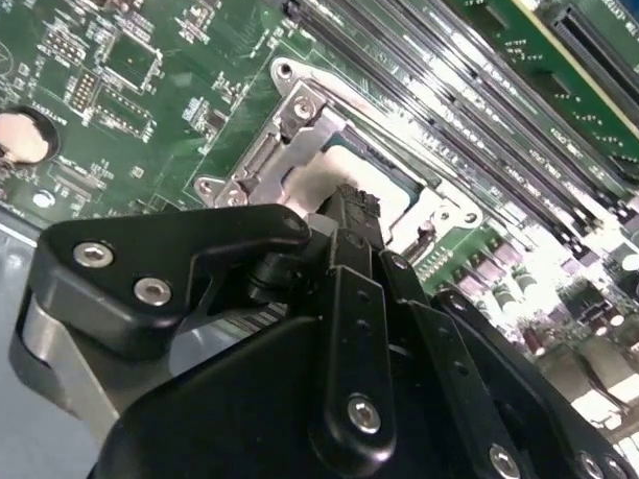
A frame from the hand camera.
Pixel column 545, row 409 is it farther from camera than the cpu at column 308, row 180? Nope
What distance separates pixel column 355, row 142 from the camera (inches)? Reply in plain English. Looks like 5.9 inches.
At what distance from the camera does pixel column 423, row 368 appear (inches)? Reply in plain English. I'd estimate 3.3 inches.
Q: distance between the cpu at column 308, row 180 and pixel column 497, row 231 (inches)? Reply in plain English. ~3.3 inches
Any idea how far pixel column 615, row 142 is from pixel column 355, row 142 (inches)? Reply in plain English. It's about 3.4 inches.
